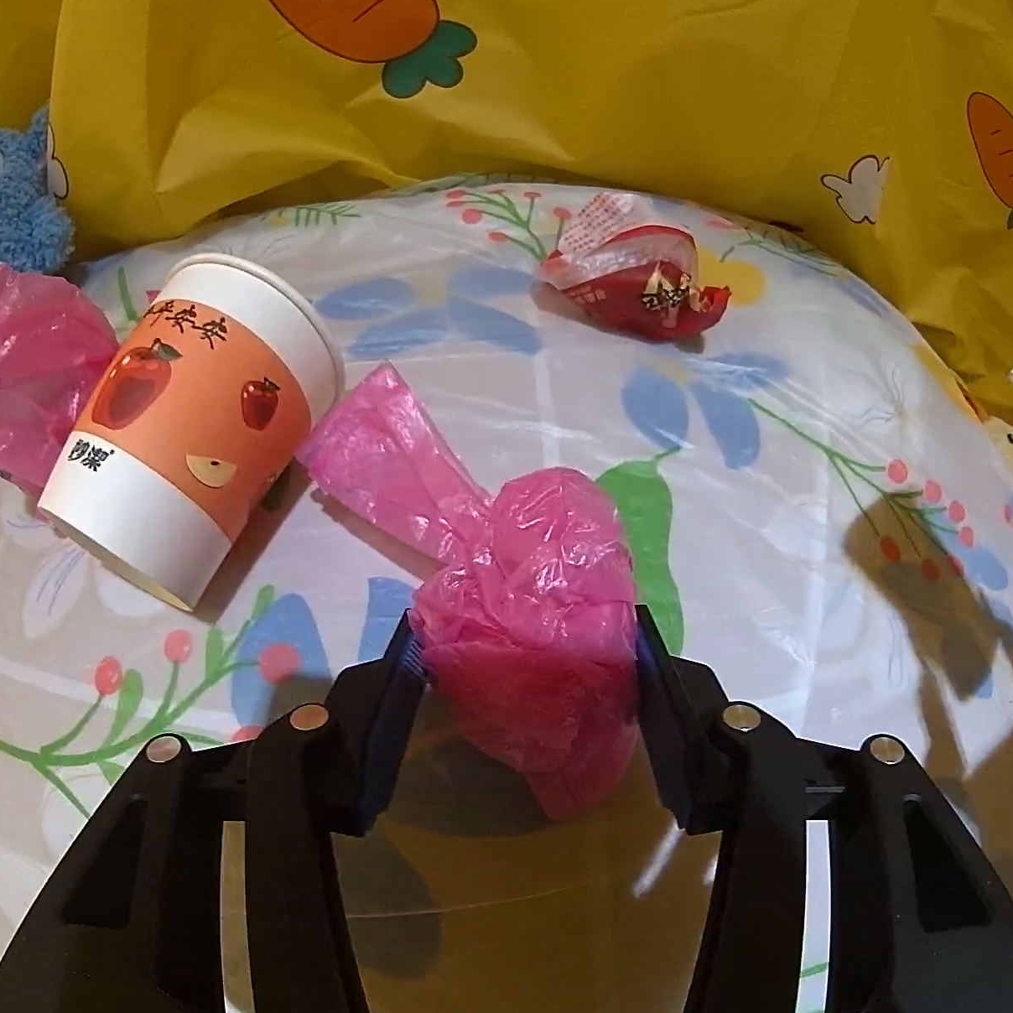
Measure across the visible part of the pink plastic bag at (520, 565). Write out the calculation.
Actual span ≈ 4.8 cm
Edge pixels: (414, 628), (614, 511)
Span in the image = sqrt((614 - 414)^2 + (628 - 511)^2) = 232 px
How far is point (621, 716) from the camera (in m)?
0.097
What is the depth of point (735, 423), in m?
0.198
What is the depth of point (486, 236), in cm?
24.9
